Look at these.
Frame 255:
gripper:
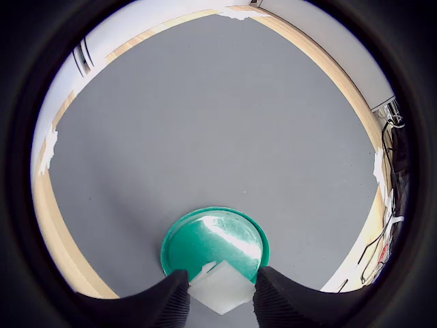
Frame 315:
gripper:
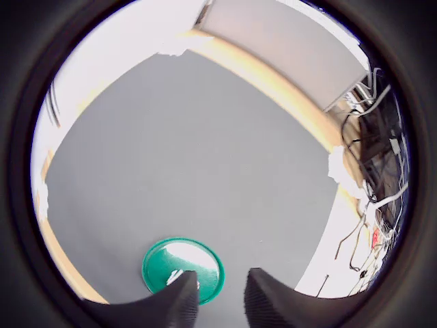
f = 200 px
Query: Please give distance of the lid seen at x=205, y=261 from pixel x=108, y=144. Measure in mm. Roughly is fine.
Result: 170 millimeters or so.
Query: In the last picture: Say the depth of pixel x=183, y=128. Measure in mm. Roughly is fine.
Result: Maybe 219 millimeters.
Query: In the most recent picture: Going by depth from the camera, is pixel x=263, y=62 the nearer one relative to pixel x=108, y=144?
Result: Nope.
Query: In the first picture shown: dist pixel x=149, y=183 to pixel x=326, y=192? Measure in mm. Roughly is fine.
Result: approx 164 millimeters
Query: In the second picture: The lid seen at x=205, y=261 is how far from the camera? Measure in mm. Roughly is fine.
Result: 174 millimeters, roughly.
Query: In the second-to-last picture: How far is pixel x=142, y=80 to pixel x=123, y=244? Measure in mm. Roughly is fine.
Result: ~156 millimeters
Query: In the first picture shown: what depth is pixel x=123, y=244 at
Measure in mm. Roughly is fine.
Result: It's about 129 millimeters away.
